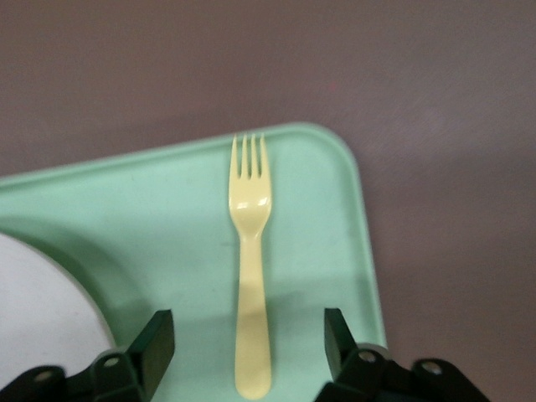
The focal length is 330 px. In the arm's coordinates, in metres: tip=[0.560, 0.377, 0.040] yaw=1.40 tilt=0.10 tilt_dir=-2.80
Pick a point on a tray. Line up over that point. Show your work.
Tray: pixel (136, 224)
Spot straight below the gripper: (254, 300)
Offset right in the image ~ -0.072 m
Offset up in the image ~ 0.045 m
Image right, in the arm's axes = (cos(yaw), sin(yaw)) = (cos(1.40), sin(1.40)) = (0.170, 0.985)
Image up, in the arm's axes = (-sin(yaw), cos(yaw)) = (-0.985, 0.170)
Move = offset right * image right + offset up * image up = -0.072 * (0.170, 0.985) + 0.045 * (-0.985, 0.170) = (-0.057, -0.063) m
Goal = tip + move = (0.560, 0.377) + (-0.057, -0.063) = (0.503, 0.314) m
Length of the move = sqrt((-0.057)**2 + (-0.063)**2) = 0.085 m
Lined up before moving (within 0.02 m)? 0.085 >= 0.02, so no
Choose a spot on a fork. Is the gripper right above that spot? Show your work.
Fork: pixel (249, 188)
Spot straight below the gripper: (254, 300)
Offset right in the image ~ -0.001 m
Offset up in the image ~ 0.067 m
Image right, in the arm's axes = (cos(yaw), sin(yaw)) = (cos(1.40), sin(1.40)) = (0.170, 0.985)
Image up, in the arm's axes = (-sin(yaw), cos(yaw)) = (-0.985, 0.170)
Move = offset right * image right + offset up * image up = -0.001 * (0.170, 0.985) + 0.067 * (-0.985, 0.170) = (-0.066, 0.010) m
Goal = tip + move = (0.560, 0.377) + (-0.066, 0.010) = (0.494, 0.387) m
Length of the move = sqrt((-0.066)**2 + 0.010**2) = 0.067 m
Lined up (within 0.02 m)? 0.067 >= 0.02, so no
